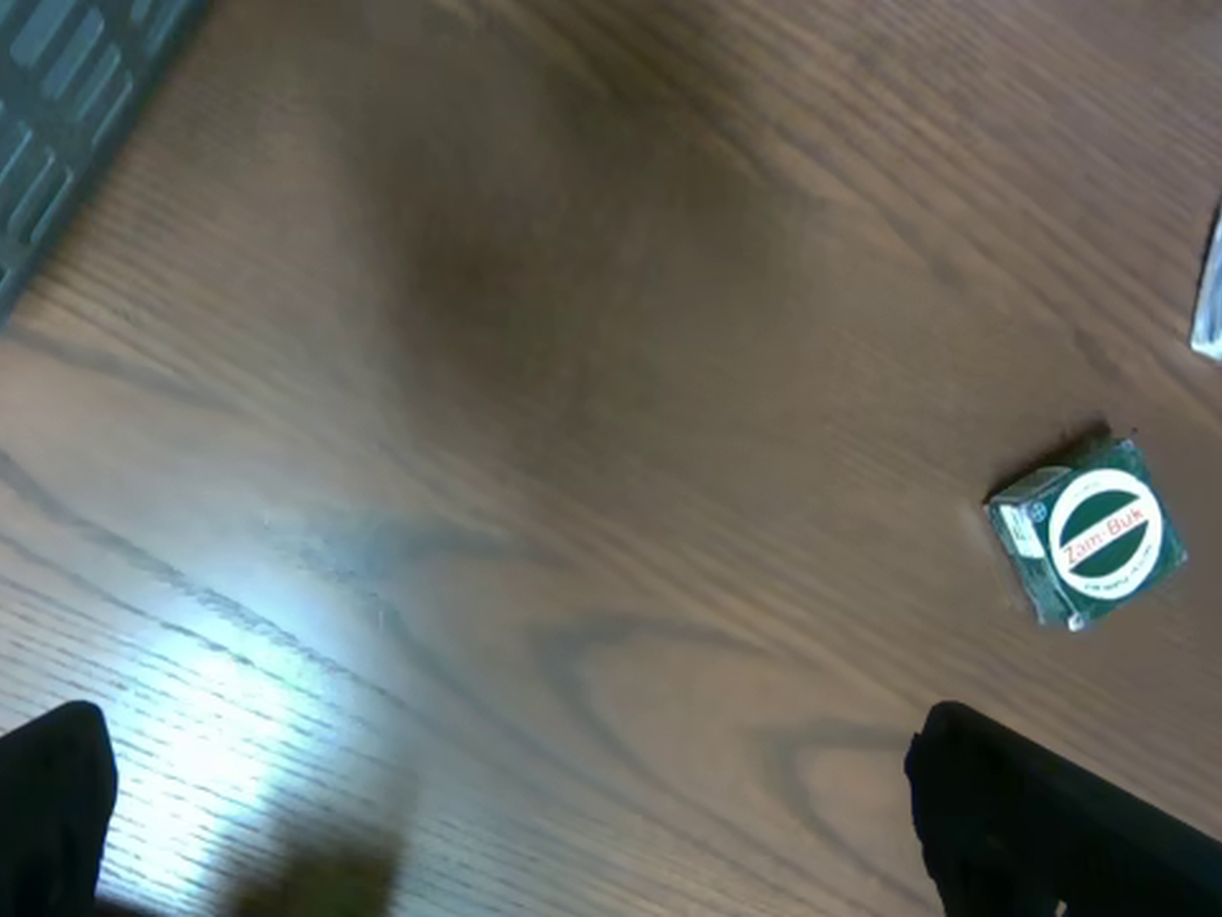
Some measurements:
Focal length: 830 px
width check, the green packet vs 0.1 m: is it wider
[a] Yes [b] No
b
